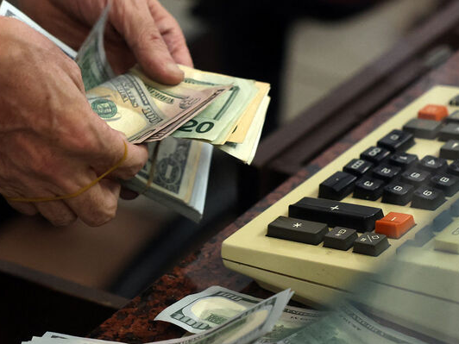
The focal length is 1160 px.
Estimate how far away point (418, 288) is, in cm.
51.3
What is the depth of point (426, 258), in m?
0.52
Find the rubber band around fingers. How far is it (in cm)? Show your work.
Position in the image: (79, 190)
Edges: (8, 200), (126, 158)
Span in the image = √((126 - 8)² + (200 - 158)²) = 125 px
Physical span ≈ 6.6 cm
Depth = focal length · physical span / span in the image = 1160 · 6.6 / 125 = 61.2 cm
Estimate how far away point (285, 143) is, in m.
0.73
